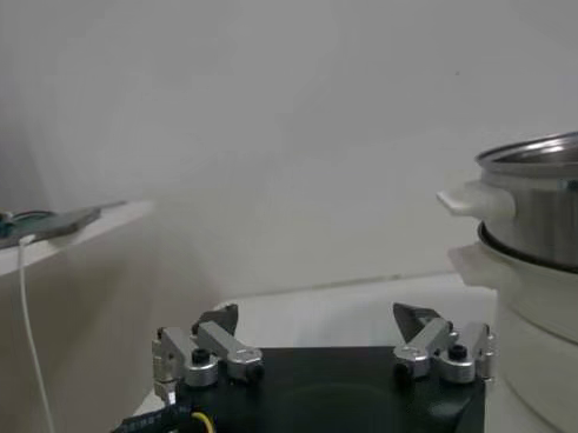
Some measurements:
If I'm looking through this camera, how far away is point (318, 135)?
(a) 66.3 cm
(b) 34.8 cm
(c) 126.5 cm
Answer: (a) 66.3 cm
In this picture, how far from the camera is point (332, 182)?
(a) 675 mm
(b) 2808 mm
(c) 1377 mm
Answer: (a) 675 mm
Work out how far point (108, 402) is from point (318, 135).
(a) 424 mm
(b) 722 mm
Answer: (b) 722 mm
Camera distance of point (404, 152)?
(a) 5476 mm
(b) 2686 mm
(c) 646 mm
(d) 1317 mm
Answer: (c) 646 mm
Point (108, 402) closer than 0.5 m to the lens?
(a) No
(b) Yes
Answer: (a) No
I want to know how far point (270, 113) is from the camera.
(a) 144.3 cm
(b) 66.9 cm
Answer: (b) 66.9 cm
